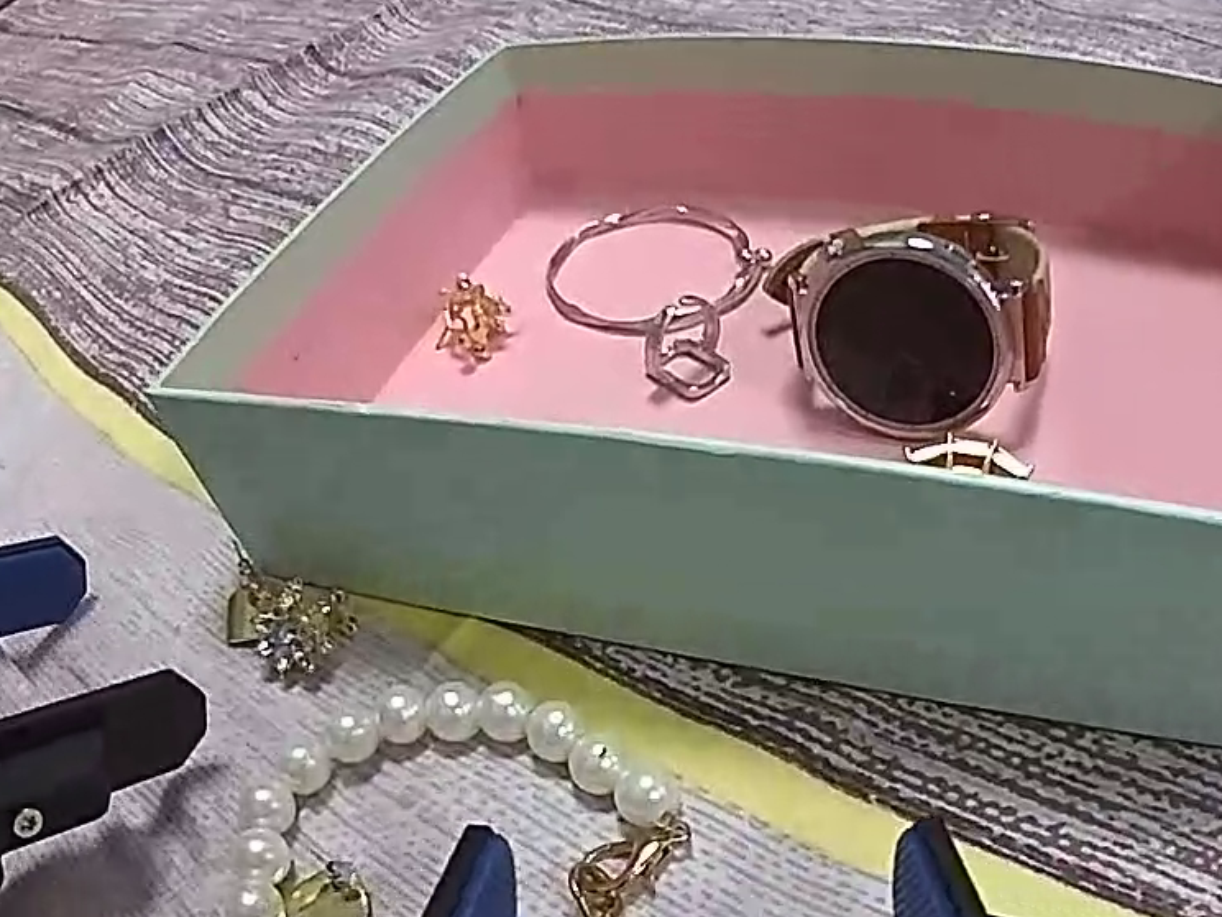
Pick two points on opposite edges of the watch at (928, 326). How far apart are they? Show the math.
Physical size ≈ 4.8 cm
Endpoints: (797, 349), (1048, 307)
Apparent size = √((1048 - 797)² + (349 - 307)²) = 254 px
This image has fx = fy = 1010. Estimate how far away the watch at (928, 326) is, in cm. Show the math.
Depth = focal length × physical size / apparent size = 1010 × 4.8 / 254 = 19.1 cm
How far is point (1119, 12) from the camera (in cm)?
32.7
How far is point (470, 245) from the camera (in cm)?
24.5
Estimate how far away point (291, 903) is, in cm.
14.2
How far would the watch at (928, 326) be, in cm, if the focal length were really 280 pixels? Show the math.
Depth = focal length × physical size / apparent size = 280 × 4.8 / 254 = 5.3 cm
